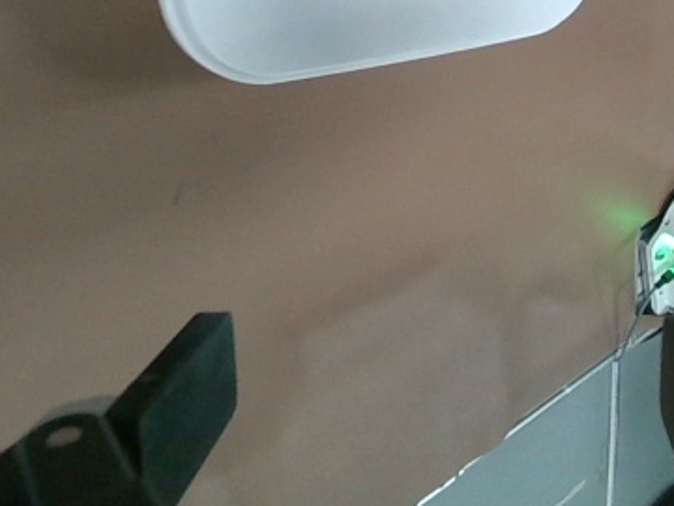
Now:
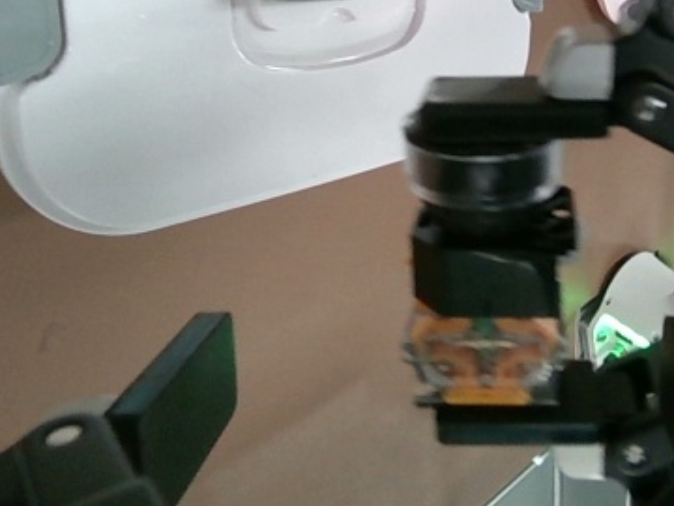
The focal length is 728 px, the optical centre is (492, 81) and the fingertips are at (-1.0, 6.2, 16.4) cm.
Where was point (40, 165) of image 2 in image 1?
[197, 15]
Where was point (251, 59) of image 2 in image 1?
out of view
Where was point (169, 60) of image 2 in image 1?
out of view
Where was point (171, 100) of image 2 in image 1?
out of view
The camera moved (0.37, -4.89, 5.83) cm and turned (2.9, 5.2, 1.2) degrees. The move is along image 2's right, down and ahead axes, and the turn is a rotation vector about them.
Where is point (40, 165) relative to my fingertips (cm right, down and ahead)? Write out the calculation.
In image 1: (197, 15)
Lens distortion: small
With the camera's turn undone = (197, 15) rotated by (-2.9, -5.2, -1.2) degrees = (117, 57)
Shift in y = 57 − 165 = -108 px
Pixels from centre = 57 − 81 = -24 px
Depth = (focal length × move down − pixels from centre × move ahead) / shift = (728 × (-4.89) − (-24) × 5.83) / (-108) = (-3559.92 − (-139.92)) / (-108) = -3420 / (-108) = 31.7 cm
Right of the camera ≈ -19.9 cm
Down from the camera ≈ 3.7 cm
Offset = (right, down, depth) − fingertips = (-19.9, 3.7, 31.7) − (-1.0, 6.2, 16.4) = (-18.9, -2.5, 15.3) cm
Between the fingers? no
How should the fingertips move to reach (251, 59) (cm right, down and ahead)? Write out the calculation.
In image 1: out of view, so can't triangulate
Estimated depth ≈ 37.0 cm
Right of the camera = (x − centre x) × depth / focal length = (251 − 492) × 37.0 / 728 = -12.2 cm
Down from the camera = (y − centre y) × depth / focal length = (59 − 81) × 37.0 / 728 = -1.1 cm
Offset = (right, down, depth) − fingertips = (-12.2, -1.1, 37.0) − (-1.0, 6.2, 16.4) = (-11.2, -7.3, 20.6) cm
Between the fingers? no
